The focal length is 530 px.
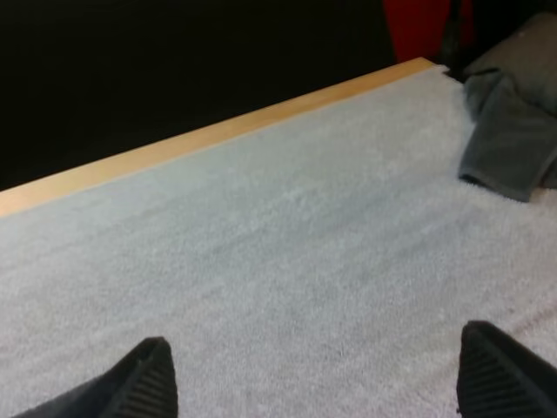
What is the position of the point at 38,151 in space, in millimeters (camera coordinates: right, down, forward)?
(-286, -76, 607)

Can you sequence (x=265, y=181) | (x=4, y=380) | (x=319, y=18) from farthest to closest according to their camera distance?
(x=319, y=18) → (x=265, y=181) → (x=4, y=380)

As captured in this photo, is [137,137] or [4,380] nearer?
[4,380]

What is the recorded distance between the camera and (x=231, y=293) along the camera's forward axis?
430 mm

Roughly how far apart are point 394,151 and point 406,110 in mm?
94

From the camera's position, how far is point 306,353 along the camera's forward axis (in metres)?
0.394

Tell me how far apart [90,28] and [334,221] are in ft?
1.123

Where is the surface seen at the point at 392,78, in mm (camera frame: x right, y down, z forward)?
(139, -190, 726)

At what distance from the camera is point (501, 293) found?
0.455 meters

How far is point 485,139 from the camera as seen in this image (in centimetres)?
61.4

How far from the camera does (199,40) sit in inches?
25.53

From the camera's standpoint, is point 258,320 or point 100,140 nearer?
point 258,320

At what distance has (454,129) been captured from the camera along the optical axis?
640mm

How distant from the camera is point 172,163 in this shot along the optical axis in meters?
0.548

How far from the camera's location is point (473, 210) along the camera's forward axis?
54.3cm

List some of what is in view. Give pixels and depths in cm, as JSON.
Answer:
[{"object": "crumpled towel", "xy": [509, 122], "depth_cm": 63.0}]

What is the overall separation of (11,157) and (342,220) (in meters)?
0.377

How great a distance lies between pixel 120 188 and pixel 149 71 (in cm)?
18.8
